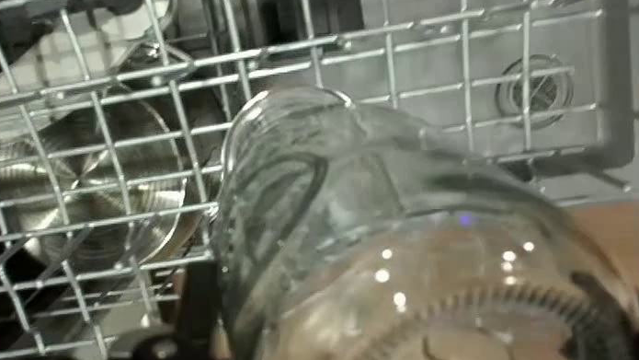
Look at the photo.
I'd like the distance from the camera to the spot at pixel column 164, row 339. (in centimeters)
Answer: 11.8 cm.
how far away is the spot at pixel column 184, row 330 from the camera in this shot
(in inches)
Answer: 4.9 in.
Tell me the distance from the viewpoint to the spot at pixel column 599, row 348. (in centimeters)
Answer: 12.6 cm.
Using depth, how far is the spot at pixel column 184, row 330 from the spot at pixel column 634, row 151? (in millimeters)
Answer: 744 mm.
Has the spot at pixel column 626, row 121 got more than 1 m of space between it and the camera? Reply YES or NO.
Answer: NO.
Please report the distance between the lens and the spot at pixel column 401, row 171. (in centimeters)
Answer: 14.5 cm.
